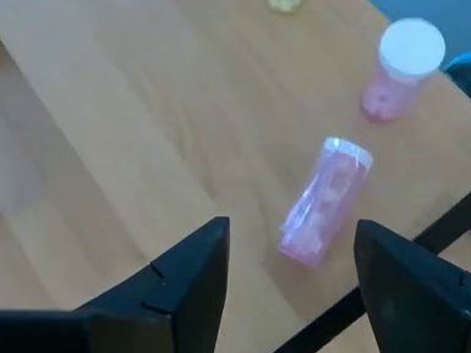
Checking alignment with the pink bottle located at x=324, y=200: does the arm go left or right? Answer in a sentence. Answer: Compared with the jaws, the pink bottle located at x=324, y=200 is off to the right.
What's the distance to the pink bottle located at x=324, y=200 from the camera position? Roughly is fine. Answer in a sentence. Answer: From where the picture was taken, the pink bottle located at x=324, y=200 is about 0.21 m away.
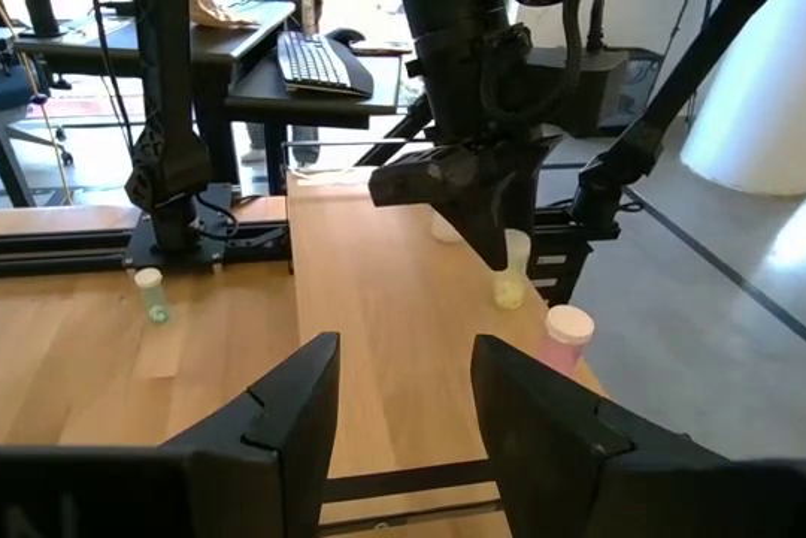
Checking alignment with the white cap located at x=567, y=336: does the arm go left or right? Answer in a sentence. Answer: Compared with the jaws, the white cap located at x=567, y=336 is off to the right.
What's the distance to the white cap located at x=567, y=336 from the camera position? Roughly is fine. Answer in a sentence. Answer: From where the picture was taken, the white cap located at x=567, y=336 is about 0.27 m away.
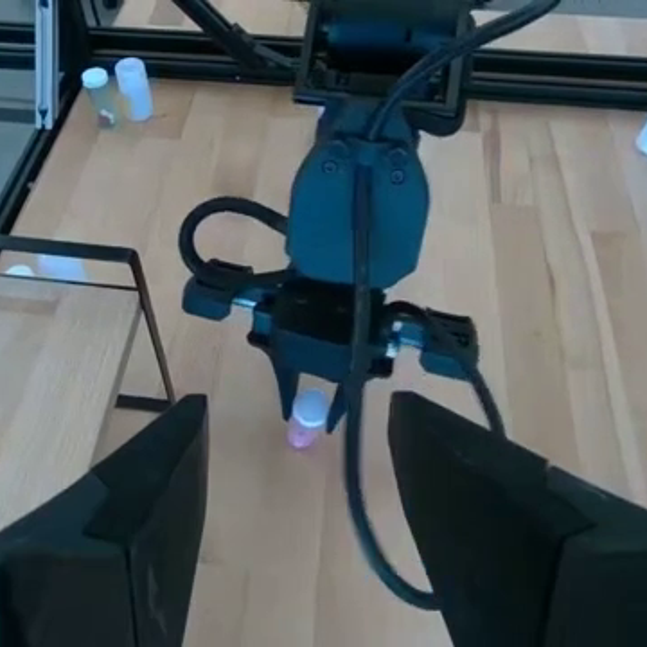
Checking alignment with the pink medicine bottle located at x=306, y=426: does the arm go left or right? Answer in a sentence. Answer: Compared with the jaws, the pink medicine bottle located at x=306, y=426 is off to the right.
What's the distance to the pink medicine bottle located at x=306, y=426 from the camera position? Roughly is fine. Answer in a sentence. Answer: From where the picture was taken, the pink medicine bottle located at x=306, y=426 is about 0.40 m away.
